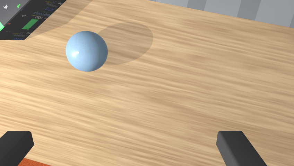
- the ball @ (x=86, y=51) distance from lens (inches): 8.0
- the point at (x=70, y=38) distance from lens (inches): 8.3
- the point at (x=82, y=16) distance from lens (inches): 9.4
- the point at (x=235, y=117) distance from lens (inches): 9.2
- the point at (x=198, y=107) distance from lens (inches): 9.4
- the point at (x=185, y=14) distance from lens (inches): 8.8
